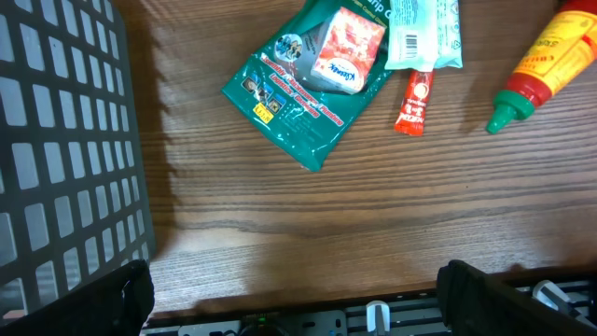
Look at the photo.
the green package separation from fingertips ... 26.2 centimetres
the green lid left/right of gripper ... Right
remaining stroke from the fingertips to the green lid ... 24.2 centimetres
